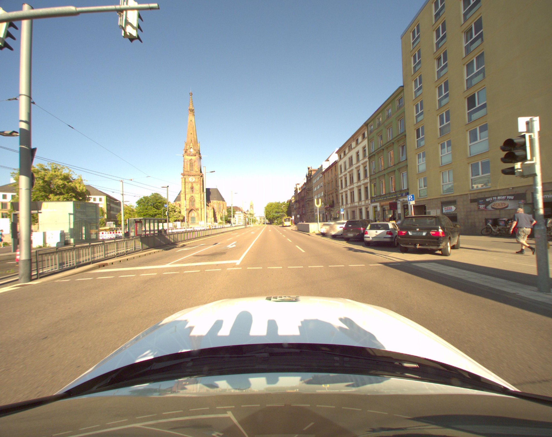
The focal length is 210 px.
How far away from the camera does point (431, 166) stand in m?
20.7

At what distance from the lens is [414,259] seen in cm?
793

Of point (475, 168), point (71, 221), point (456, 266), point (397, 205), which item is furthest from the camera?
point (397, 205)

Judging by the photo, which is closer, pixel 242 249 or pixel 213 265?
pixel 213 265

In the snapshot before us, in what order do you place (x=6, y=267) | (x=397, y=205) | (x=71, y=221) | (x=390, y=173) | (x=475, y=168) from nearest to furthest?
(x=6, y=267)
(x=475, y=168)
(x=71, y=221)
(x=397, y=205)
(x=390, y=173)

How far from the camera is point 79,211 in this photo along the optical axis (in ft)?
67.3

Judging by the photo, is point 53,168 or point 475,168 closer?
point 475,168

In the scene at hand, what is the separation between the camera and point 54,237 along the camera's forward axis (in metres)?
18.8

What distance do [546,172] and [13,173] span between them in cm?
9878

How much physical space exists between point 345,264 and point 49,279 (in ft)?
33.4

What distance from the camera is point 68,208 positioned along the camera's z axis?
1966cm

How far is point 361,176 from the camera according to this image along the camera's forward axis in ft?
120

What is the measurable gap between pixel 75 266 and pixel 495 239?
21.9m

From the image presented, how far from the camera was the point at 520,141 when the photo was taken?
13.9 feet

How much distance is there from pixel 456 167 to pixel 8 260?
110 feet

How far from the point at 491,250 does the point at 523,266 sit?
12.9 ft

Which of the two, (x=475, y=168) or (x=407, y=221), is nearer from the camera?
(x=407, y=221)

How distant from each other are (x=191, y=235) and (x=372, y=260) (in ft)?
59.8

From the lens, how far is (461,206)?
1778 cm

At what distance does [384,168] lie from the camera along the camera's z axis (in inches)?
1148

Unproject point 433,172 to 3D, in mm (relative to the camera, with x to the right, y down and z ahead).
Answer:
(15274, -4390, 20490)

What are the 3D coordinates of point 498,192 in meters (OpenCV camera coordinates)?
(15.81, -1.77, 14.93)

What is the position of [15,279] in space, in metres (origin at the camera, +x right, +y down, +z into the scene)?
(-9.18, 2.12, 7.17)
